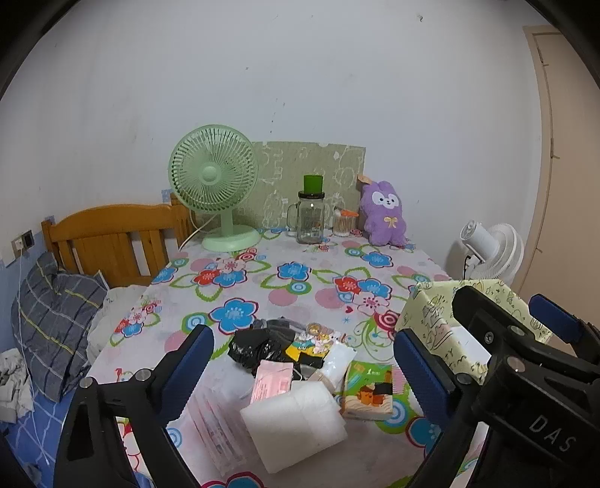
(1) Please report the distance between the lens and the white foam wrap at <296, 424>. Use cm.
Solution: About 17.5 centimetres
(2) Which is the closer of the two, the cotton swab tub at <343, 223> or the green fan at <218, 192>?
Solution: The green fan
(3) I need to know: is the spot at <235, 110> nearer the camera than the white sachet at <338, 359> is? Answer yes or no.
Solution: No
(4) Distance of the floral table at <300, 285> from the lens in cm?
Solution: About 45.0 centimetres
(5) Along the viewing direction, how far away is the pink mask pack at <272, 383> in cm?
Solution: About 22.2 centimetres
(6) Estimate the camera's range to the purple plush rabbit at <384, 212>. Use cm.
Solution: About 63.3 centimetres
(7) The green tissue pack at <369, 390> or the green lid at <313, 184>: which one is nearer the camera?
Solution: The green tissue pack
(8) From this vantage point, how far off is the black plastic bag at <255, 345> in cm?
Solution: About 24.4 centimetres
